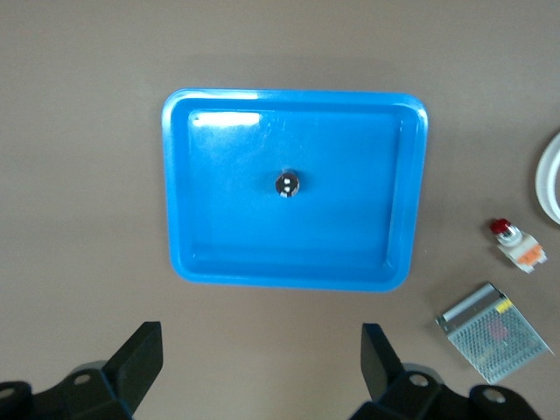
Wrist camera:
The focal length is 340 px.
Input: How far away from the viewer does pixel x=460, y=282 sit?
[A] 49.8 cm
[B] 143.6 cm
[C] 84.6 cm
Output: A
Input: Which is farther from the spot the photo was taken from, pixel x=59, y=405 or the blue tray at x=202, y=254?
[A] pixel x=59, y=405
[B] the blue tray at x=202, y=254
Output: B
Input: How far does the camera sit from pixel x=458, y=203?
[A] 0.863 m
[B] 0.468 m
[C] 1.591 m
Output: B
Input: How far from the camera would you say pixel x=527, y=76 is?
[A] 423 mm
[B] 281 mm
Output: A
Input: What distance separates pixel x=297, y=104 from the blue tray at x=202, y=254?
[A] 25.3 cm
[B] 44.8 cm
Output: A
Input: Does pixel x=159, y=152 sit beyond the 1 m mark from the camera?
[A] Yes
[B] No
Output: B
